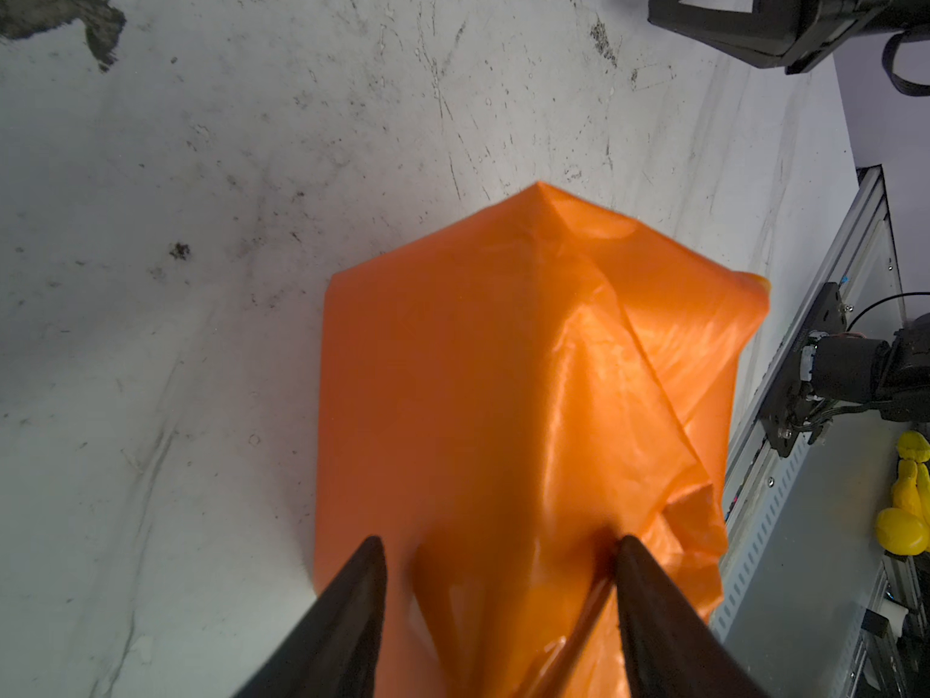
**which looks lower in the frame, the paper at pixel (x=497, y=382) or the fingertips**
the fingertips

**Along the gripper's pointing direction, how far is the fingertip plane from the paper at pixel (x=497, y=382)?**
0.6 cm

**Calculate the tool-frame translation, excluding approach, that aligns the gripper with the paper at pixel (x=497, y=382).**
0.1 cm to the left; 4.3 cm up

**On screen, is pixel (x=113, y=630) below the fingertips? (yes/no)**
yes

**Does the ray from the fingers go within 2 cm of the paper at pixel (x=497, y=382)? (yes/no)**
no

